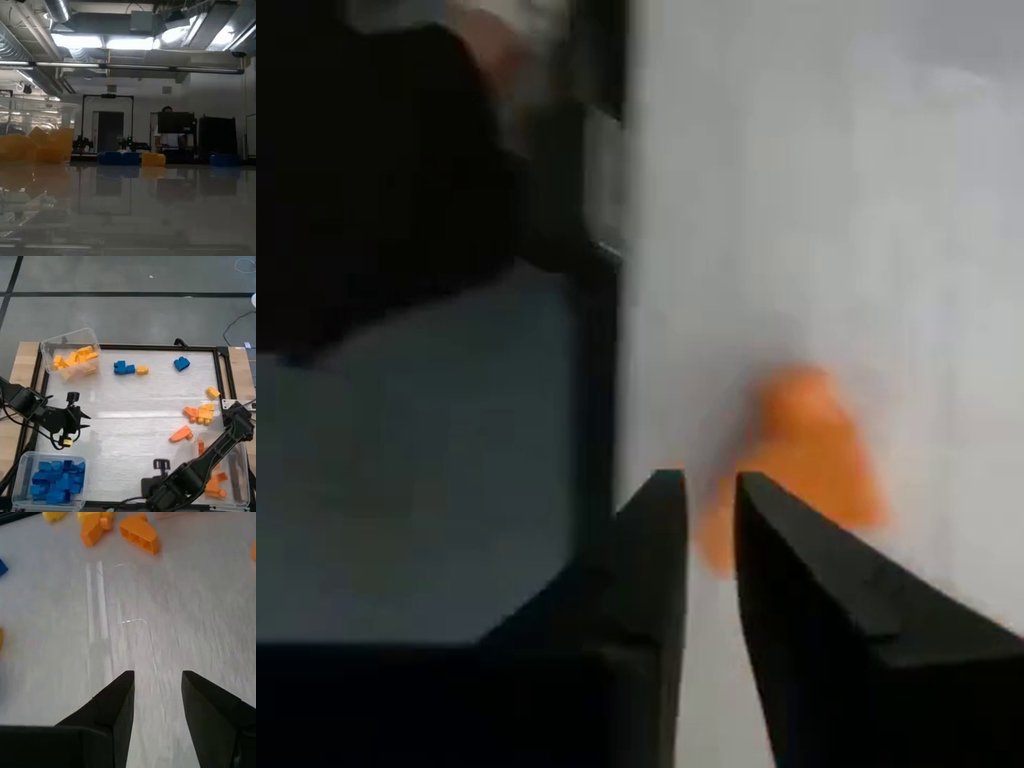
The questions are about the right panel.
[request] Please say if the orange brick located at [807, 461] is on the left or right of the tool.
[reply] Right.
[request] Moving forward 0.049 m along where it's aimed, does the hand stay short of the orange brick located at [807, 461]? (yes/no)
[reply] Yes.
